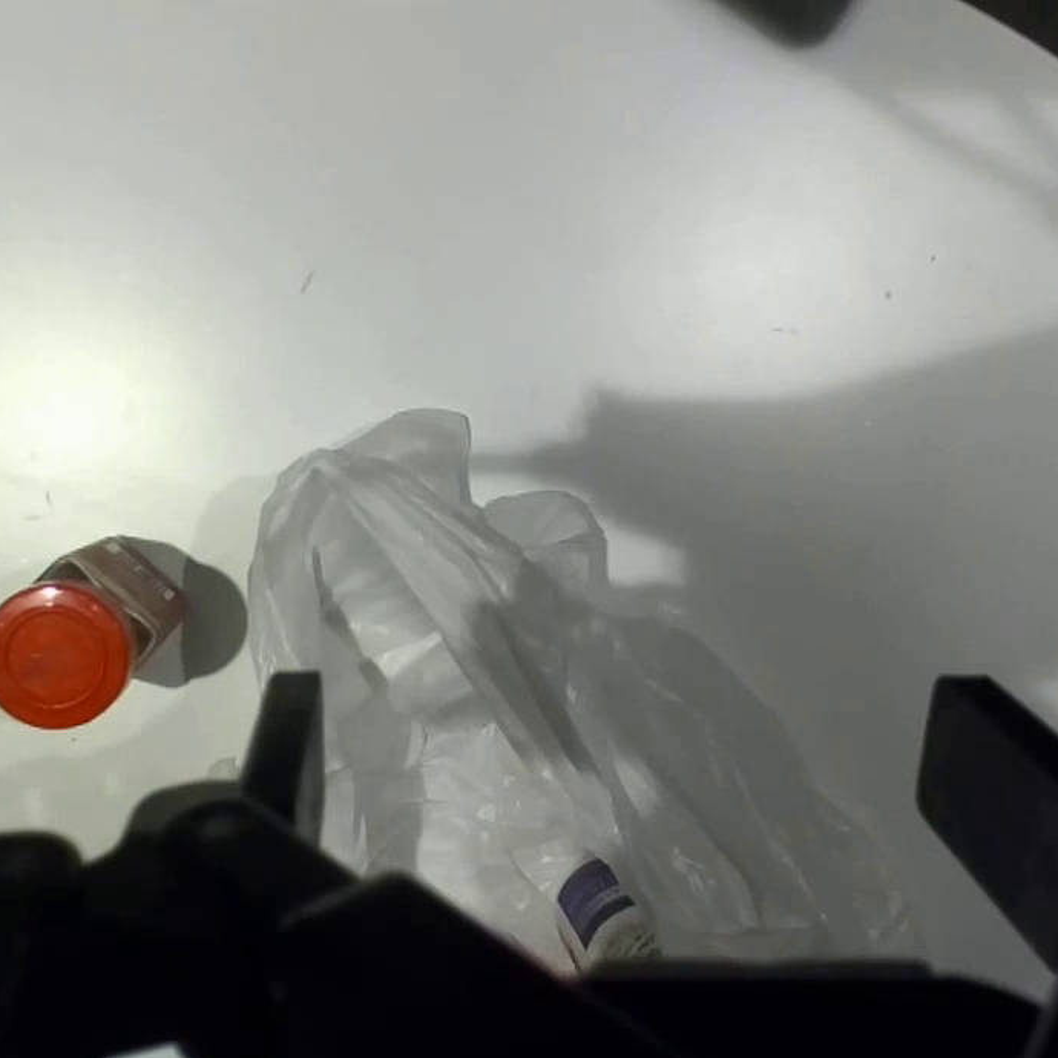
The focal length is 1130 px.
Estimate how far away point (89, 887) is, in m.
0.11
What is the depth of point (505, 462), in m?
0.44
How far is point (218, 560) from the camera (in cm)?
43.8
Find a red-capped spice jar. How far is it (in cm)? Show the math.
Location: (80, 626)
Endpoints: (26, 588), (128, 683)
Apparent size = √((128 − 26)² + (683 − 588)²) = 139 px
True size ≈ 4.1 cm
Distance = focal length × true size / apparent size = 1130 × 4.1 / 139 = 33.3 cm
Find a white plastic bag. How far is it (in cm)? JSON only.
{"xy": [551, 738], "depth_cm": 42.5}
